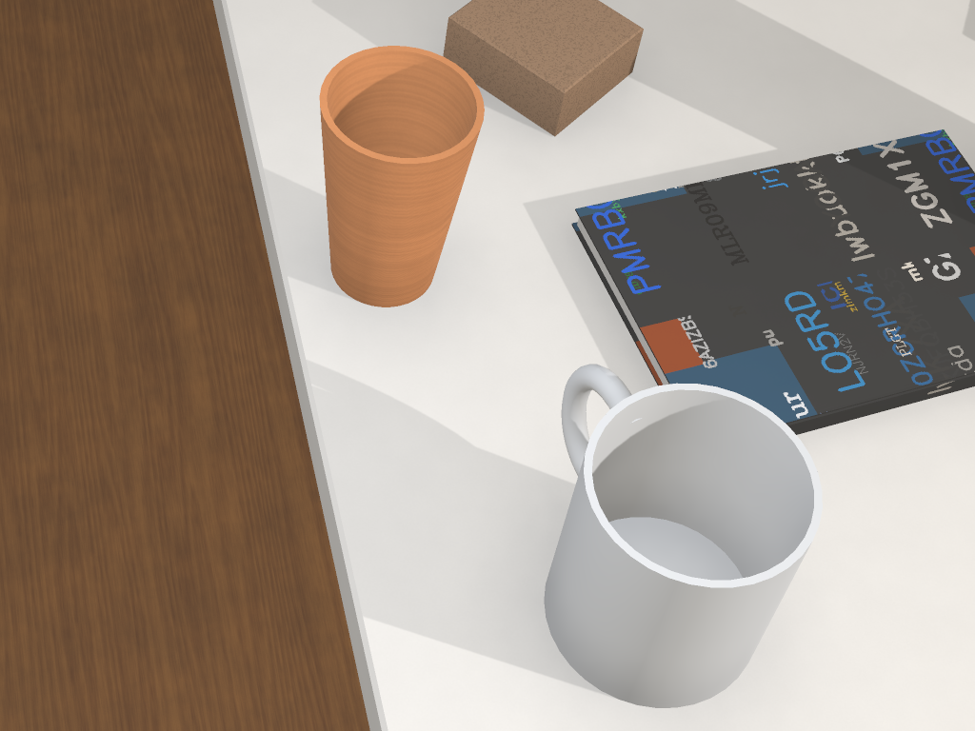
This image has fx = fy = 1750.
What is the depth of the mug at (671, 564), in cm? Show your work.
Physical span ≈ 12.4 cm
Opposite edges: (645, 705), (705, 385)
Span in pixels = sqrt((705 - 645)^2 + (705 - 385)^2) = 326 px
Distance = focal length * physical span / span in pixels = 1750 * 12.4 / 326 = 66.6 cm
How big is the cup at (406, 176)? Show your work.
Physical span ≈ 11.3 cm
Opposite edges: (398, 46), (415, 299)
Span in pixels = sqrt((415 - 398)^2 + (299 - 46)^2) = 254 px
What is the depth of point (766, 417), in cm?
64.0
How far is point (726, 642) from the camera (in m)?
0.630
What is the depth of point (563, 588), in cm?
65.3
